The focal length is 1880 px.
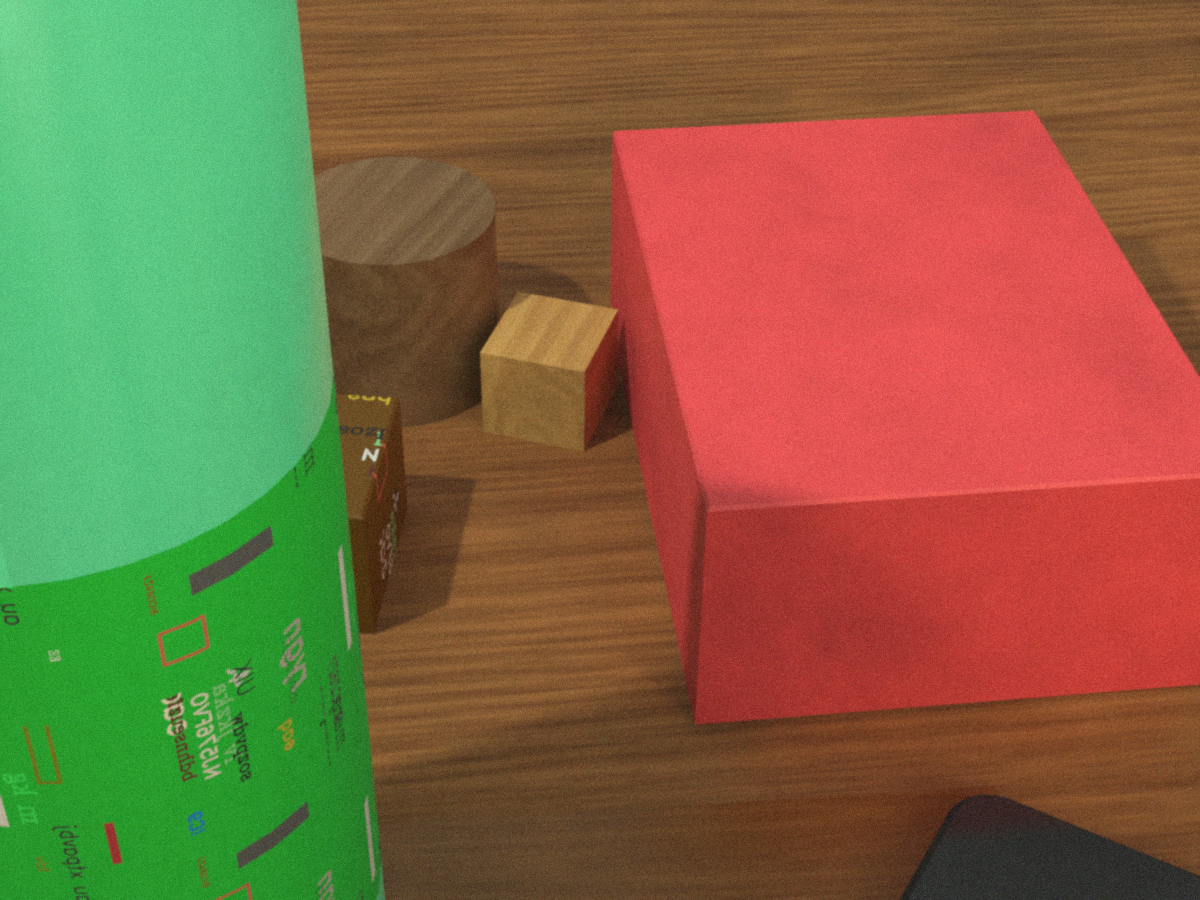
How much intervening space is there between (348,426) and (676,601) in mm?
94

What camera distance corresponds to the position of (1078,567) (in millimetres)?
430

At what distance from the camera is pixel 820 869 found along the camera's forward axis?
1.354 ft

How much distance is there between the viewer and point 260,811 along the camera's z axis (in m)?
0.301

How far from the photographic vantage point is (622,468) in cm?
52.5

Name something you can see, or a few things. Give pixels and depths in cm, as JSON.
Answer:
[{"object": "box", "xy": [901, 418], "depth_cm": 43.2}, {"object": "block", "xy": [549, 370], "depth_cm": 51.7}]

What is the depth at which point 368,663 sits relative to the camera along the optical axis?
0.464 m

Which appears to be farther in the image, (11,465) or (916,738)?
(916,738)

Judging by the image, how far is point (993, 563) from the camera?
426 millimetres

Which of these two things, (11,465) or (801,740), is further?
(801,740)

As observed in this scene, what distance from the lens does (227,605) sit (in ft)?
0.896

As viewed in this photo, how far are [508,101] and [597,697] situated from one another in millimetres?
307

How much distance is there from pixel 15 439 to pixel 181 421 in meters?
0.022

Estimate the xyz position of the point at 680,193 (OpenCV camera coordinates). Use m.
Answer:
(0.022, -0.070, 0.511)

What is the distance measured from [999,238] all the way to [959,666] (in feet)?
0.390

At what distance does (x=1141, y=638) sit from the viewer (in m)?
0.447

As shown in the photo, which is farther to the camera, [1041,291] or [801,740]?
[1041,291]

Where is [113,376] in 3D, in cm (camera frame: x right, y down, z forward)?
(-6.2, -0.9, 24.0)
